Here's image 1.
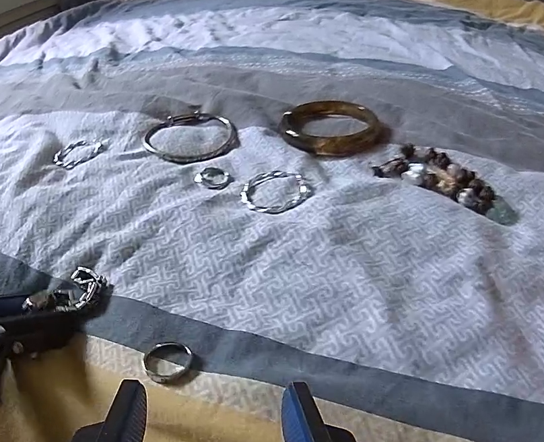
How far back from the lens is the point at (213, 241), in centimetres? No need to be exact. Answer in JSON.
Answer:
{"answer_cm": 21}
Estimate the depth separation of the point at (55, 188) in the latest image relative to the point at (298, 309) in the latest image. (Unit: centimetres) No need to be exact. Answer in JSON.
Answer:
{"answer_cm": 9}
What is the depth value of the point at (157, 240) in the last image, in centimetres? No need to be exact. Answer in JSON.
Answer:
{"answer_cm": 21}
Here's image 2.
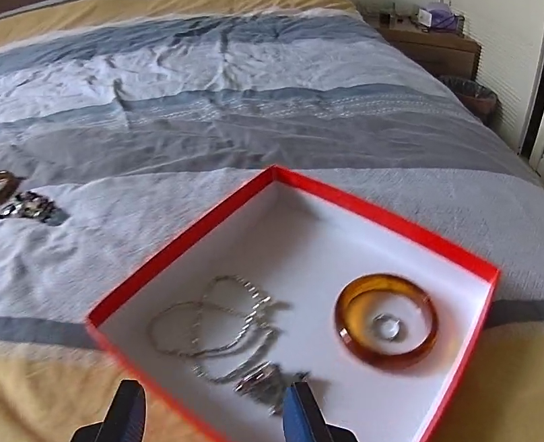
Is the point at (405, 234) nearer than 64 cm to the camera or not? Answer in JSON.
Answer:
{"answer": true}
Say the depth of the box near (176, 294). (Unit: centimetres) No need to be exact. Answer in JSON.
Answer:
{"answer_cm": 29}
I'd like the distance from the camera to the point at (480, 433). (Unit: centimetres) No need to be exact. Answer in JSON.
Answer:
{"answer_cm": 21}
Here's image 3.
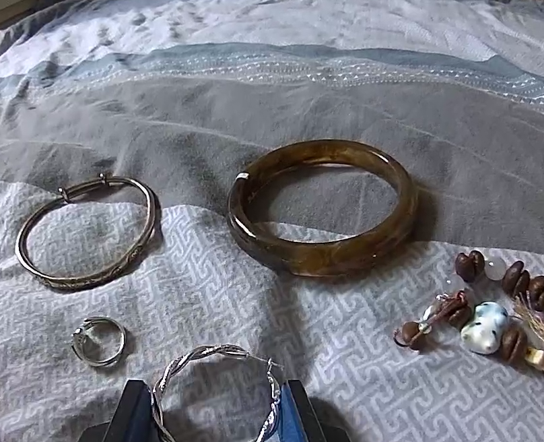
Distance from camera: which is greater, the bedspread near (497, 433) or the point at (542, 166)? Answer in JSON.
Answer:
{"answer": "point at (542, 166)"}
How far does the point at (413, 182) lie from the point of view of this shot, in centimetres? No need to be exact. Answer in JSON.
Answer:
{"answer_cm": 16}
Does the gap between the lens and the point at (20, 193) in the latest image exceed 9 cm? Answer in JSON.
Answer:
{"answer": true}
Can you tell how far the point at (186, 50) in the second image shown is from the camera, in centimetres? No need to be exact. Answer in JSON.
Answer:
{"answer_cm": 83}
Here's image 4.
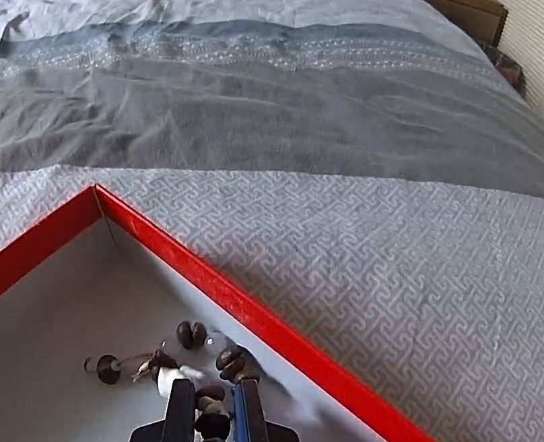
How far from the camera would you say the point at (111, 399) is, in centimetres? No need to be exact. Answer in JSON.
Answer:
{"answer_cm": 12}
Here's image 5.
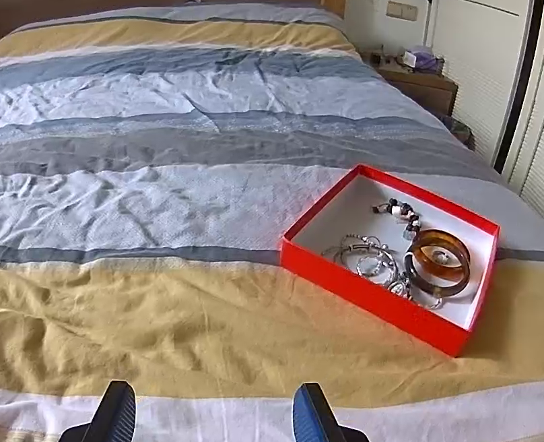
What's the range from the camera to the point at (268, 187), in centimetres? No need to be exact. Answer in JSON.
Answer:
{"answer_cm": 54}
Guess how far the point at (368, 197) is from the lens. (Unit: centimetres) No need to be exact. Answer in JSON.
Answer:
{"answer_cm": 54}
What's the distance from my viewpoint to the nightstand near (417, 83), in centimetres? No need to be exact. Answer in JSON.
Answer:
{"answer_cm": 174}
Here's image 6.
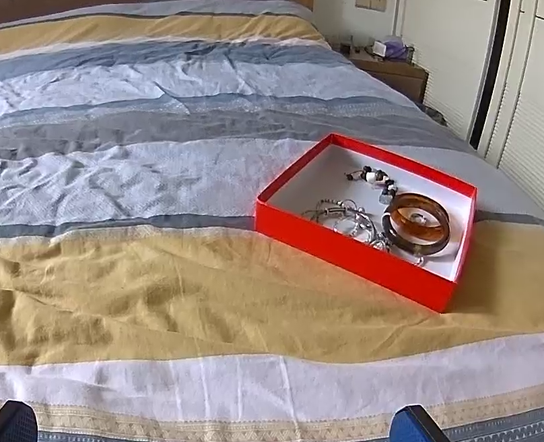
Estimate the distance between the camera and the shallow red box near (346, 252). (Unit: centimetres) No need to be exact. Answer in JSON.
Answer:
{"answer_cm": 37}
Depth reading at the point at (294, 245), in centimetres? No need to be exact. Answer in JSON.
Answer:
{"answer_cm": 40}
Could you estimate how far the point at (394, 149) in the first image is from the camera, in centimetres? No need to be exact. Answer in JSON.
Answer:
{"answer_cm": 28}
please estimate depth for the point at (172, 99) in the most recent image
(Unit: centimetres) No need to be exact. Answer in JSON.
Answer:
{"answer_cm": 74}
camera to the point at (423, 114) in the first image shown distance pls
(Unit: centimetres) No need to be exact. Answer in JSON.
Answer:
{"answer_cm": 33}
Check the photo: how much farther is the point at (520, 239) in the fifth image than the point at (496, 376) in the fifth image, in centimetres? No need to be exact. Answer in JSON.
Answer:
{"answer_cm": 19}
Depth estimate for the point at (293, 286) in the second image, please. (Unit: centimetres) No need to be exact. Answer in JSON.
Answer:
{"answer_cm": 30}
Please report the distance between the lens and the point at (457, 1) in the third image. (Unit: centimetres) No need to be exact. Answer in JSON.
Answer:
{"answer_cm": 53}
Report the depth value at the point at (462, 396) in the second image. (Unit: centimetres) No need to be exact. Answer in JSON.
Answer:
{"answer_cm": 23}
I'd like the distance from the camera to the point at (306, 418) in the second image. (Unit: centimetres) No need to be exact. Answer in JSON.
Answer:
{"answer_cm": 10}
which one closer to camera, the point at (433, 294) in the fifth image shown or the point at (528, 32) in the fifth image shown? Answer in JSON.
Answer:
{"answer": "point at (433, 294) in the fifth image shown"}
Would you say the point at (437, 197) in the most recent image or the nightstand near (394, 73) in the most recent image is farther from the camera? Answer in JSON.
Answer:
{"answer": "nightstand near (394, 73) in the most recent image"}
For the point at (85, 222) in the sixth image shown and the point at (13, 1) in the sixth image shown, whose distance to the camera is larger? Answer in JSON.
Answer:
{"answer": "point at (13, 1) in the sixth image shown"}
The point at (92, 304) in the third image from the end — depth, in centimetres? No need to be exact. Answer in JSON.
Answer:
{"answer_cm": 15}
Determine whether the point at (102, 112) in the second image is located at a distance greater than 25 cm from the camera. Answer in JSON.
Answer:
{"answer": true}
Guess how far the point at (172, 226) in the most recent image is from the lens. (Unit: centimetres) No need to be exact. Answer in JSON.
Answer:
{"answer_cm": 40}
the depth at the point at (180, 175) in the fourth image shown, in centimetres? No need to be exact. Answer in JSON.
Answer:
{"answer_cm": 20}
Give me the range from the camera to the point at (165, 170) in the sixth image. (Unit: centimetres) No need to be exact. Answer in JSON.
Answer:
{"answer_cm": 50}
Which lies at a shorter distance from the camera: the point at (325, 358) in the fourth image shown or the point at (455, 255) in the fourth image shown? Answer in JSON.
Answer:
{"answer": "point at (325, 358) in the fourth image shown"}
